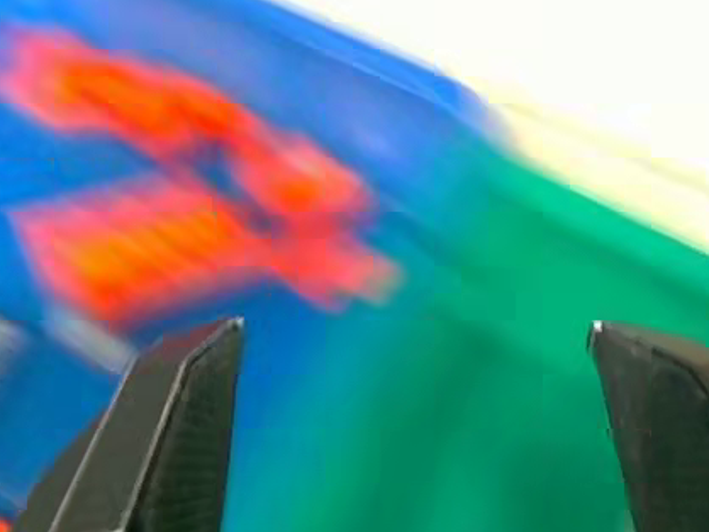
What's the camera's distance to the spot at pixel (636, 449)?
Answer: Approx. 0.089 metres.
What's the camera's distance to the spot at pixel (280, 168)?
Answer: Approx. 0.222 metres.
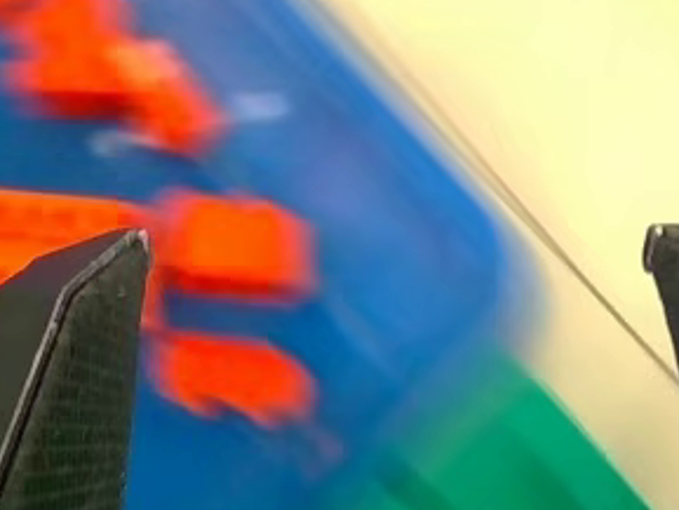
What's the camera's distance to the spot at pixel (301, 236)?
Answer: Approx. 0.225 metres.
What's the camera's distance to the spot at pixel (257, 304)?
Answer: Approx. 0.215 metres.
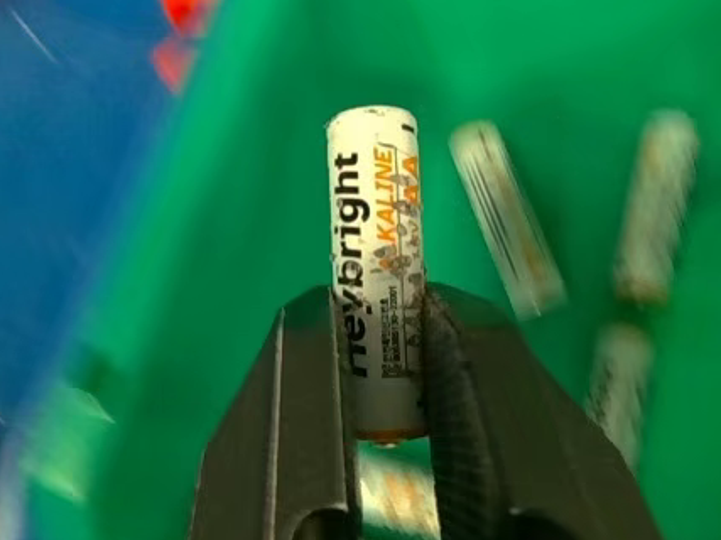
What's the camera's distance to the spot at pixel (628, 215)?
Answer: Approx. 0.205 metres.
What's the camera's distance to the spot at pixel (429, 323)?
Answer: Approx. 0.089 metres.
